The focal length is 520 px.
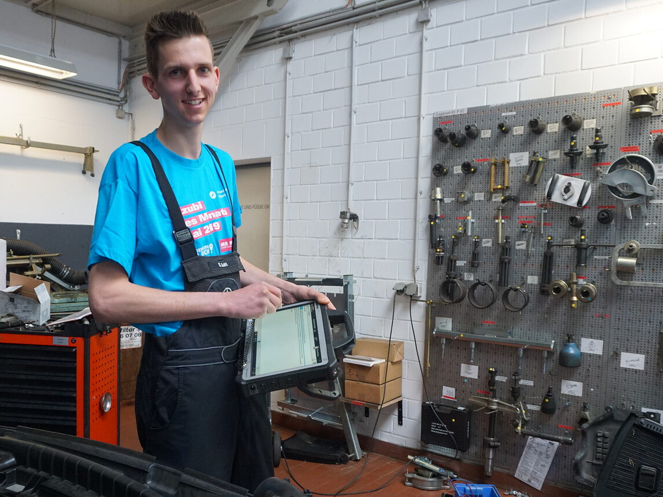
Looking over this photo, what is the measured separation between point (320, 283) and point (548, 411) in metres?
1.50

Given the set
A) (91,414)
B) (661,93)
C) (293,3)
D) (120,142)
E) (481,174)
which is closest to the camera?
(91,414)

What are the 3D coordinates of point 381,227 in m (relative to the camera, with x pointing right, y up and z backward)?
(0.35, 0.15, -3.67)

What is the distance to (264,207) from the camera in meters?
4.47

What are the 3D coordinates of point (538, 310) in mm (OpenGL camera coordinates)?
(1199, -361, -3084)

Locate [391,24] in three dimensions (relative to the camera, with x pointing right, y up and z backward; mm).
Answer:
(414, 1554, -3626)

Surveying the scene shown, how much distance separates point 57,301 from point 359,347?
211 cm

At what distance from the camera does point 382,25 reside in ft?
12.0

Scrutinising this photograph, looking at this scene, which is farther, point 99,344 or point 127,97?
point 127,97

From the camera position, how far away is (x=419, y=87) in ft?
11.5

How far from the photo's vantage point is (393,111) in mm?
3623

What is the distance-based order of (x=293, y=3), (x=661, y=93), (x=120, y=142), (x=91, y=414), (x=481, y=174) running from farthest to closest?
(x=120, y=142)
(x=293, y=3)
(x=481, y=174)
(x=661, y=93)
(x=91, y=414)

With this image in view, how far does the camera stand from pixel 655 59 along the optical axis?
279 centimetres

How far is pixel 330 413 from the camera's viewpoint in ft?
12.5

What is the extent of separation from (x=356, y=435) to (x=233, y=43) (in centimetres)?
322

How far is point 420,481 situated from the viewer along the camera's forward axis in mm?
3133

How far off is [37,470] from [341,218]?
3.17 metres

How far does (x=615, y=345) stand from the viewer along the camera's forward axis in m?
2.88

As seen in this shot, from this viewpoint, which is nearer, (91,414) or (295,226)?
(91,414)

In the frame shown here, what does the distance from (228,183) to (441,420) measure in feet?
8.23

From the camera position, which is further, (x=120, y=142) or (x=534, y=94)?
(x=120, y=142)

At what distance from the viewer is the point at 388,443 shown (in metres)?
3.63

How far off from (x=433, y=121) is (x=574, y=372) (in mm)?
1744
